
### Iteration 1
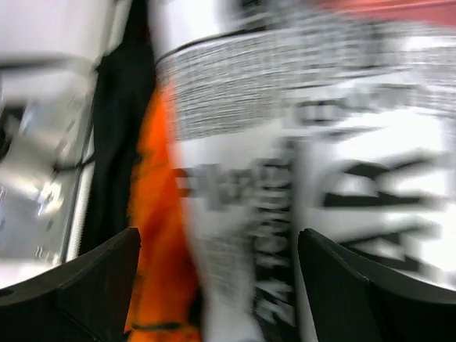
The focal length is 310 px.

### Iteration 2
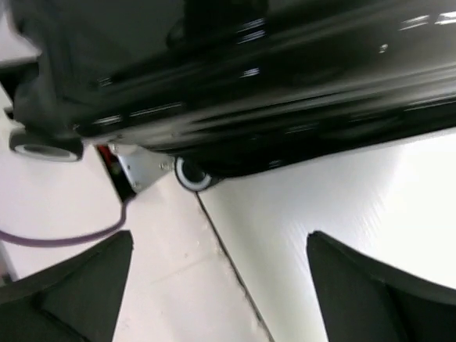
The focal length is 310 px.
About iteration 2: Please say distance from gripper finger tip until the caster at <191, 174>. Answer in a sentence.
The caster at <191, 174> sits 217 mm from the gripper's fingertips.
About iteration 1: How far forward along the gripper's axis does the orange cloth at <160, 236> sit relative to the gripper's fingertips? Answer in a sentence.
Looking down the gripper's axis, the fingertips are behind the orange cloth at <160, 236> by 12 mm.
